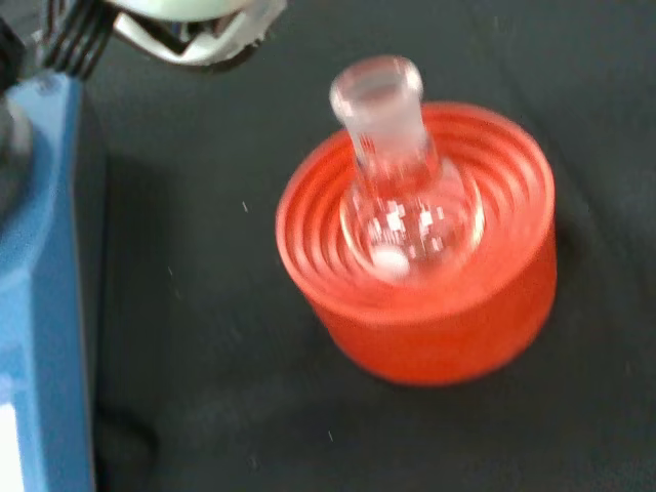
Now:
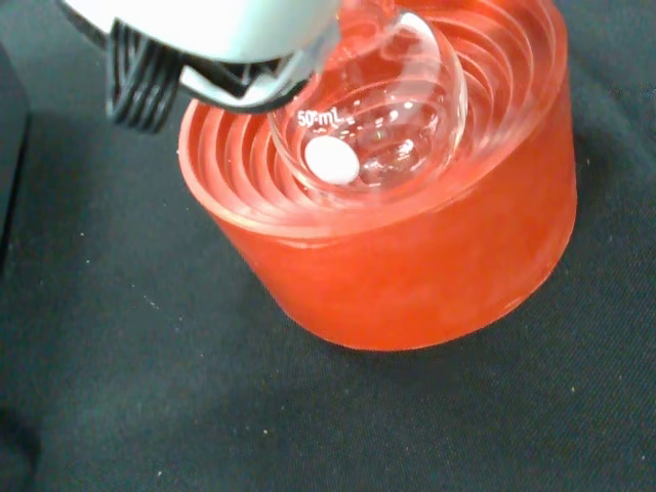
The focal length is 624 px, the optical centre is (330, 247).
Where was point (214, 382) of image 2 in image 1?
[290, 398]
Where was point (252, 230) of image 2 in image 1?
[339, 308]
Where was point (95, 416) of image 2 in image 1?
[200, 418]
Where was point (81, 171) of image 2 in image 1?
[164, 213]
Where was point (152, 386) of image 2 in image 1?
[242, 398]
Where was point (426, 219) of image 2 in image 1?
[458, 312]
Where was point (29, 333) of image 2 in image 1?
[137, 349]
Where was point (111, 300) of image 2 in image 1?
[202, 327]
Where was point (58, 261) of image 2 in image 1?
[154, 291]
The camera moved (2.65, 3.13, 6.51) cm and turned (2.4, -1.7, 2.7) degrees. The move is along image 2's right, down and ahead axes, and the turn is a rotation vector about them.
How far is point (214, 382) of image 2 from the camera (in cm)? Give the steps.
Match in image 1: (290, 398)
Lens distortion: small
Corrected for the turn = (290, 398) rotated by (-2.4, 1.7, -2.7) degrees = (316, 427)
Shift in x = 316 - 214 = 102 px
Pixels from centre = 316 - 330 = -14 px
Depth = (focal length · move right - pixels from centre · move ahead) / shift = (624 · 2.65 - (-14) · 6.51) / 102 = (1653.6 - (-91.14)) / 102 = 1744.74 / 102 = 17.1 cm
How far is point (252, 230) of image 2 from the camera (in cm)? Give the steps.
Match in image 1: (339, 308)
Lens distortion: small
Corrected for the turn = (339, 308) rotated by (-2.4, 1.7, -2.7) degrees = (361, 334)
Shift in x = 361 - 252 = 109 px
Pixels from centre = 361 - 330 = 31 px
Depth = (focal length · move right - pixels from centre · move ahead) / shift = (624 · 2.65 - 31 · 6.51) / 109 = (1653.6 - 201.81) / 109 = 1451.79 / 109 = 13.3 cm
